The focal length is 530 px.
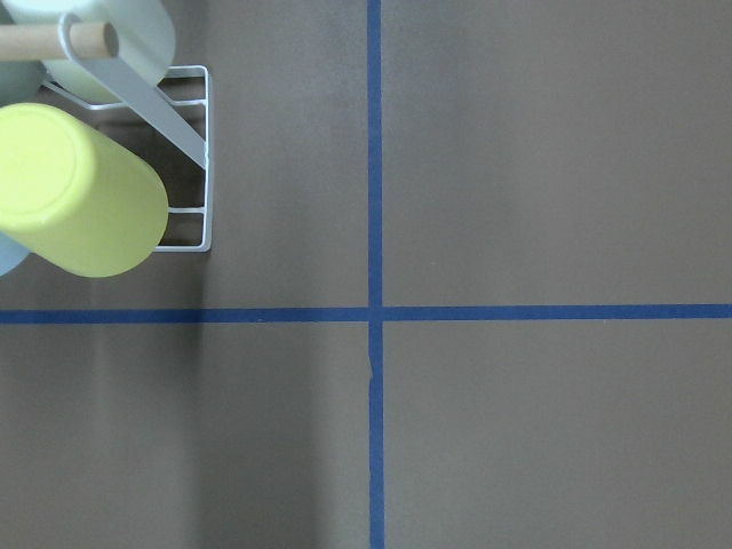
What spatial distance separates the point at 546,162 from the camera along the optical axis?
0.378 m

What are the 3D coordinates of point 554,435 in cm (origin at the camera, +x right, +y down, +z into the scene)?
(12.8, 11.1, 36.2)

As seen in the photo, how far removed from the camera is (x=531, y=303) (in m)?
0.370

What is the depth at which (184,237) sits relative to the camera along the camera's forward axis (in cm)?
37.6

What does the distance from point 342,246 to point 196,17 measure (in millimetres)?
204

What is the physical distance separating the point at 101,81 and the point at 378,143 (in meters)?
0.195

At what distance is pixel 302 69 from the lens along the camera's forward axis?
0.388 metres

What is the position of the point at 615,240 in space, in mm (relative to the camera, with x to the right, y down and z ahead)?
(175, -23, 373)

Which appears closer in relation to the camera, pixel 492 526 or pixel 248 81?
pixel 492 526

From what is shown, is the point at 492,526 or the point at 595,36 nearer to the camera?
the point at 492,526

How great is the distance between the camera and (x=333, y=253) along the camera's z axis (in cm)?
37.5

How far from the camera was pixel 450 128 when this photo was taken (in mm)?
382

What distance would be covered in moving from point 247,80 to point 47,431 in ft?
0.939

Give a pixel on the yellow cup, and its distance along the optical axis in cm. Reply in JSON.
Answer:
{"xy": [80, 189], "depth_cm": 22.5}

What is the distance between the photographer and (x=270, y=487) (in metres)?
0.361

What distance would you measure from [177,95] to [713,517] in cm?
47.6

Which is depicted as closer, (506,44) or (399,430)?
(399,430)

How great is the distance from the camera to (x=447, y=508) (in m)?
0.358
